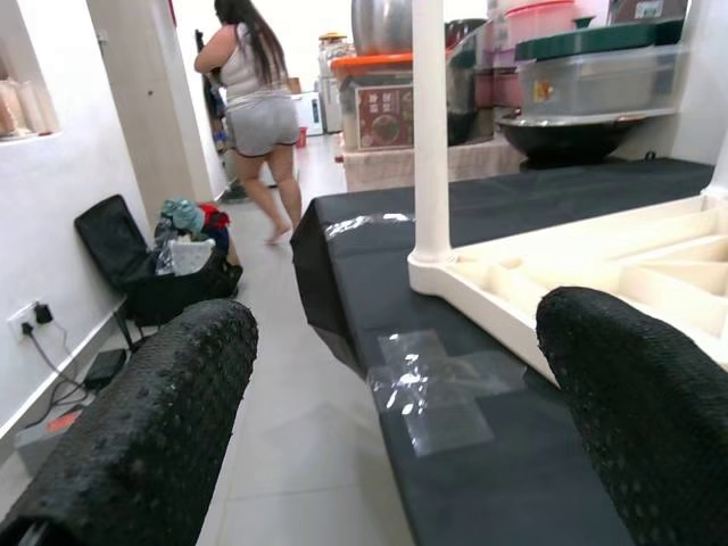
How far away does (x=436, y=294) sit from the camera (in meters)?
0.50

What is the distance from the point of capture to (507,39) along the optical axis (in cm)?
138.3

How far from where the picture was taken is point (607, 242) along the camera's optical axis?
0.52m

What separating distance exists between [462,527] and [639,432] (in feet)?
0.70

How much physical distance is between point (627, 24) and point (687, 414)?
123.3 centimetres

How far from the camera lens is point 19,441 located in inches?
48.02

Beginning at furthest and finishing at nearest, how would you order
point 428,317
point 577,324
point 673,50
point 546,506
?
point 673,50, point 428,317, point 546,506, point 577,324

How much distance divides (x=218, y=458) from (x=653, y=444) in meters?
0.07

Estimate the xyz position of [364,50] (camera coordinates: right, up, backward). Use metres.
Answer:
(-0.003, 0.646, -1.382)

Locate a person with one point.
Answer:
(258, 107)

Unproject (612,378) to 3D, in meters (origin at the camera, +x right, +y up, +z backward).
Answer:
(0.041, -0.018, -0.077)

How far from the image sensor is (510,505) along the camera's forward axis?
259 mm

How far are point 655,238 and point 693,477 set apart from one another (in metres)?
0.56

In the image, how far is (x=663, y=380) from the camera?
6.7 cm

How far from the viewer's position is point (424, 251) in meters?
0.50

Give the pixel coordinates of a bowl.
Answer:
(559, 131)

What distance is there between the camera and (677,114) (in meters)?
1.04

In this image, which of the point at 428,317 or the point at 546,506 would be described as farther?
the point at 428,317
